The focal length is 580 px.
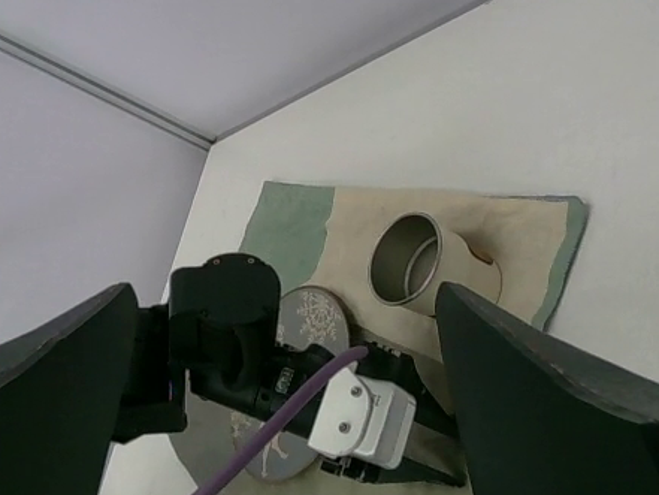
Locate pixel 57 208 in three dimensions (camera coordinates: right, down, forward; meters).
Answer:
(-0.508, -0.072, 1.052)

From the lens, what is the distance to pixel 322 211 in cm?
73.0

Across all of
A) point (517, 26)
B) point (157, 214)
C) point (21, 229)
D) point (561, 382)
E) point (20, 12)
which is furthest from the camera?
point (157, 214)

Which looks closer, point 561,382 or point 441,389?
point 561,382

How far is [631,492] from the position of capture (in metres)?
0.07

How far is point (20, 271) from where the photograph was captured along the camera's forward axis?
100.8 cm

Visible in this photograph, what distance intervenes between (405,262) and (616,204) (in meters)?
0.17

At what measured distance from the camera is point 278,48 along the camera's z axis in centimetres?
85.4

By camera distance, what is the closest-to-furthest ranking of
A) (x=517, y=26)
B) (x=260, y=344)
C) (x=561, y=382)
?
(x=561, y=382)
(x=260, y=344)
(x=517, y=26)

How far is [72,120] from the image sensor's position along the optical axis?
1077 millimetres

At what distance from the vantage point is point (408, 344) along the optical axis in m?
0.53

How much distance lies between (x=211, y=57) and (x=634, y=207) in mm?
700

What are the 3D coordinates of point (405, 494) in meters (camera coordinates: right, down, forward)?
(0.059, 0.194, 0.470)

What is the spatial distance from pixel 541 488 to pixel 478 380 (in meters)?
0.03

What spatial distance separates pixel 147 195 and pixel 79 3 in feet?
1.31

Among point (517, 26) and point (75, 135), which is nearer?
point (517, 26)

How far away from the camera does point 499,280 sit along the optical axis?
48.1 centimetres

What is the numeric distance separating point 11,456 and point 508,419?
0.08 metres

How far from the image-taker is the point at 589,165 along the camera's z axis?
46.1 centimetres

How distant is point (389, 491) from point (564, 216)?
0.850 ft

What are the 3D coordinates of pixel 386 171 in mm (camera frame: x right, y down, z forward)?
(64, -87, 668)

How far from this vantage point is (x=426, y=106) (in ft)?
2.14

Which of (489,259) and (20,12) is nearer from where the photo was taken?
(489,259)
